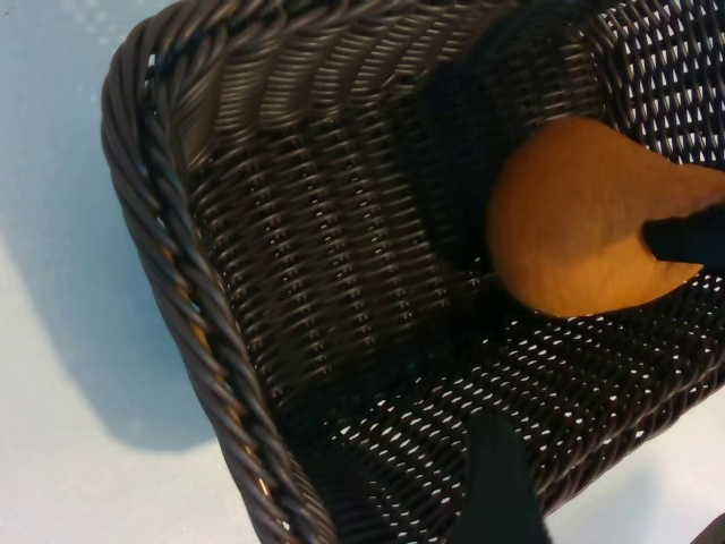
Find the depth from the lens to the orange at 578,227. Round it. The depth is 17 cm.
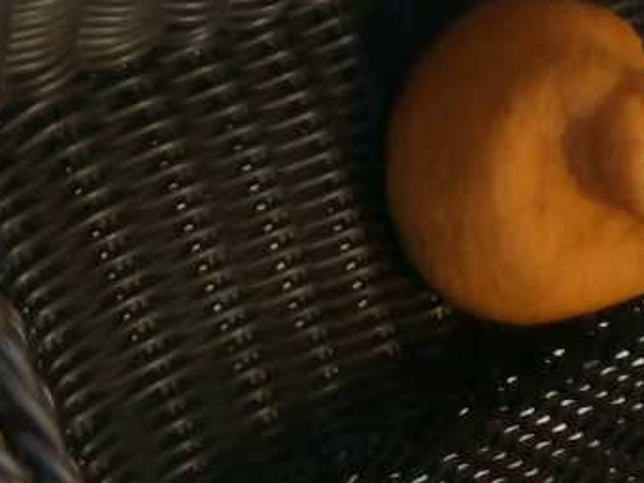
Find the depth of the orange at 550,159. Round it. The depth is 18 cm.
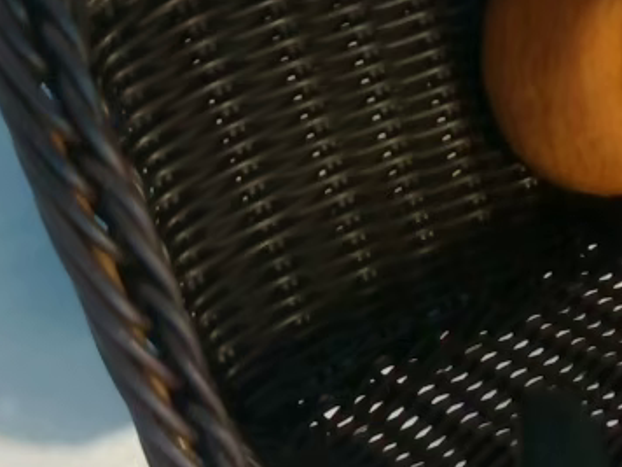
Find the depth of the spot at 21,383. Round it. The depth is 18 cm.
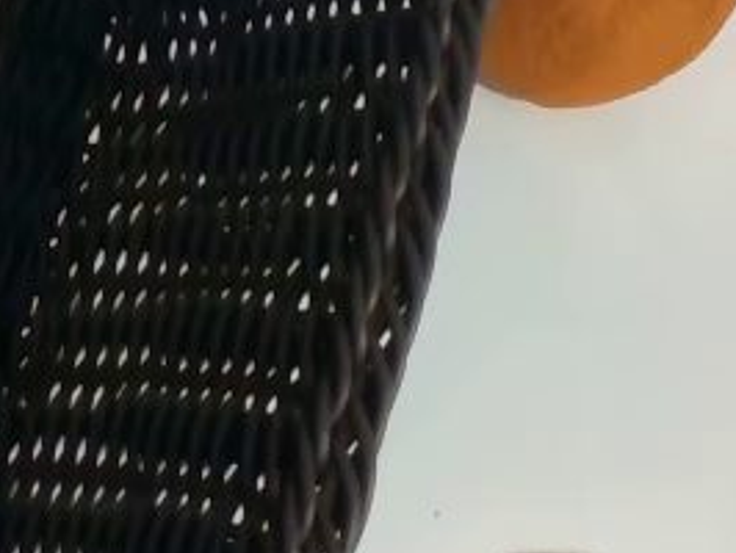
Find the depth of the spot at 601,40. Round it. The depth is 38 cm.
